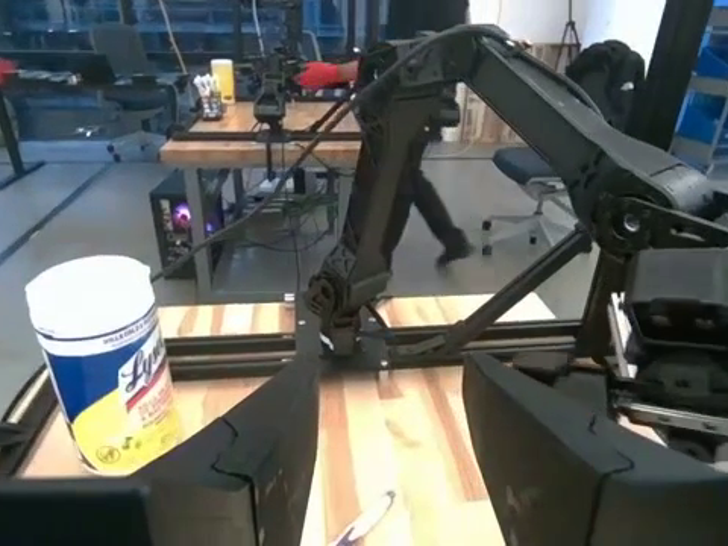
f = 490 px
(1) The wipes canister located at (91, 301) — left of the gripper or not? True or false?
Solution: True.
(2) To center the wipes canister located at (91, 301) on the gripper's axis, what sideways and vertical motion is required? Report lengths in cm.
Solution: Left 24.0 cm / down 11.0 cm.
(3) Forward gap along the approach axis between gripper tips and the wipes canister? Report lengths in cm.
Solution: Around 29.9 cm.
